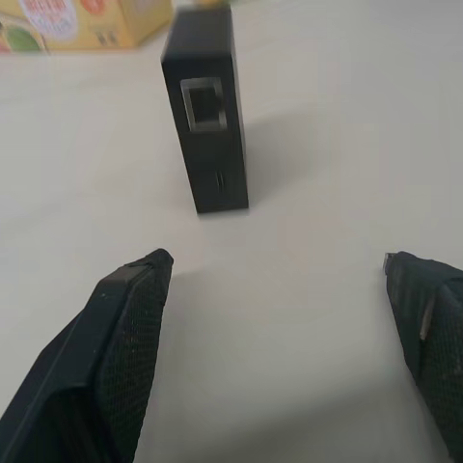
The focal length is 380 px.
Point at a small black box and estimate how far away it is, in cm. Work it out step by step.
Pixel: (200, 69)
Opposite edges: (173, 113), (239, 106)
Span in pixels = sqrt((239 - 173)**2 + (113 - 106)**2) = 66 px
Actual span ~ 1.9 cm
Depth = focal length * actual span / span in pixels = 380 * 1.9 / 66 = 10.9 cm
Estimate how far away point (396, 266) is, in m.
0.10
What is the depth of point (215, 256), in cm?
12.4
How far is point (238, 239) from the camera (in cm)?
12.8
